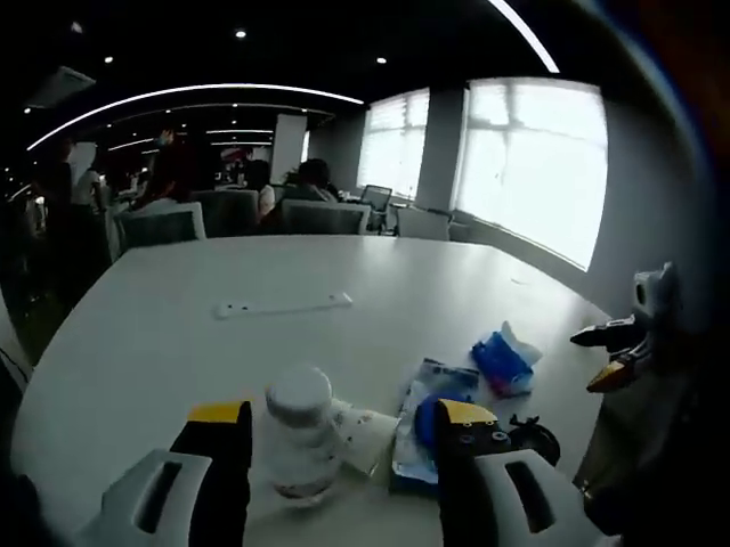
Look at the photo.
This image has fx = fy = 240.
Q: Estimate the distance from the camera to the spot at pixel (x=434, y=267). (Unit: centimeters) Number only.
A: 84.1
Q: Can you measure the spot at pixel (x=424, y=396) to the spot at pixel (x=519, y=361)? (Unit: centimeters) Number only.
A: 20.3
Q: How far off is the spot at pixel (x=424, y=235) from the spot at pixel (x=260, y=253)? (Unit: centimeters) Number only.
A: 106.8
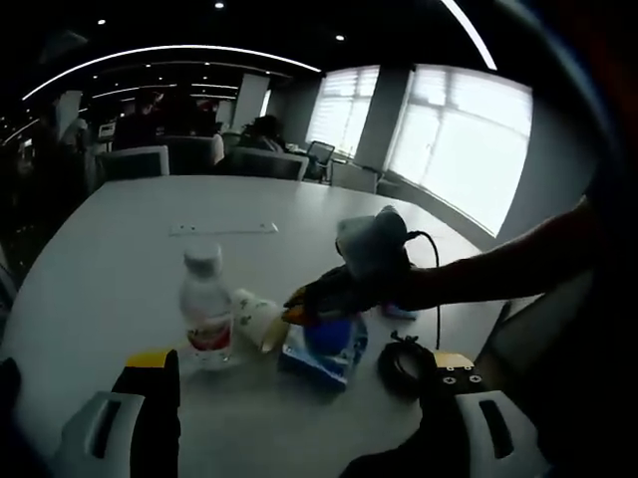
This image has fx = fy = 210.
Q: Estimate the distance from the camera to the paper cup @ (x=255, y=319). (Unit: centimeters) Number only.
A: 26.5
Q: Can you measure the paper cup @ (x=255, y=319) to the flat strip @ (x=223, y=228)? (Unit: centimeters) Number only.
A: 36.1
Q: How far off is the spot at pixel (x=217, y=183) from the spot at pixel (x=318, y=270)? (Unit: centimeters) Number only.
A: 67.7
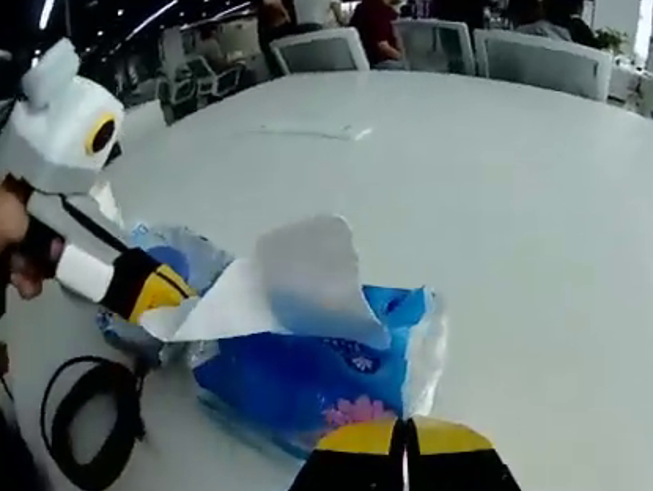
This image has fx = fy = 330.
Q: Estimate the distance from the camera to the blue tissue pack @ (x=323, y=372). (Unit: centimeters) Number only.
A: 13.7
Q: Can you measure the white desk @ (x=573, y=247) to the blue tissue pack @ (x=323, y=372)? (Unit: centimeters) Number only.
A: 25.2
Q: How far off is the spot at pixel (x=532, y=433) from the spot at pixel (x=639, y=178)? (Unit: centimeters) Number only.
A: 43.4
